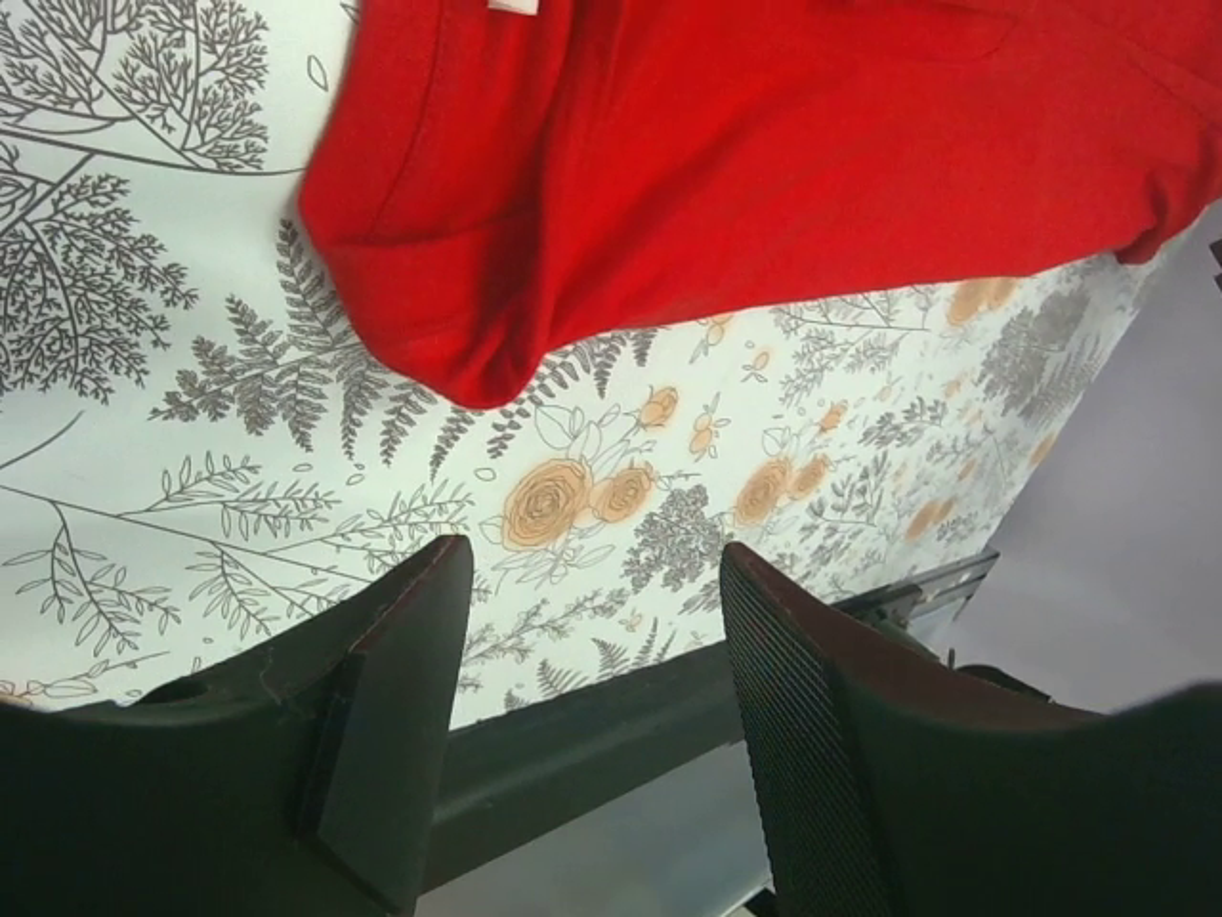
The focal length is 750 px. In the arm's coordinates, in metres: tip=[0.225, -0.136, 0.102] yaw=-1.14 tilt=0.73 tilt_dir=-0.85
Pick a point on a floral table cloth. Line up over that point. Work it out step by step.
Floral table cloth: at (218, 469)
Spot straight below the gripper: (380, 373)
Offset right in the picture: about -0.047 m
Offset up in the picture: about -0.010 m
Picture right, in the arm's axes = (cos(yaw), sin(yaw)) = (cos(-1.14), sin(-1.14)) = (0.418, -0.909)
Picture up, in the arm's axes = (-sin(yaw), cos(yaw)) = (0.909, 0.418)
Move = offset right * picture right + offset up * picture up = -0.047 * (0.418, -0.909) + (-0.010) * (0.909, 0.418) = (-0.029, 0.039) m
Target = tip + move = (0.225, -0.136) + (-0.029, 0.039) = (0.196, -0.097) m
Distance to move = sqrt((-0.029)^2 + 0.039^2) = 0.049 m
Lined up before moving (within 0.02 m)? 0.049 >= 0.02, so no
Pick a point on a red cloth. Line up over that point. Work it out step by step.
Red cloth: at (527, 186)
Spot straight below the gripper: (380, 373)
Offset right in the picture: about 0.043 m
Offset up in the picture: about 0.043 m
Picture right, in the arm's axes = (cos(yaw), sin(yaw)) = (cos(-1.14), sin(-1.14)) = (0.418, -0.909)
Picture up, in the arm's axes = (-sin(yaw), cos(yaw)) = (0.909, 0.418)
Move = offset right * picture right + offset up * picture up = 0.043 * (0.418, -0.909) + 0.043 * (0.909, 0.418) = (0.057, -0.021) m
Target = tip + move = (0.225, -0.136) + (0.057, -0.021) = (0.282, -0.157) m
Distance to move = sqrt(0.057^2 + (-0.021)^2) = 0.061 m
Lined up before moving (within 0.02 m)? 0.061 >= 0.02, so no
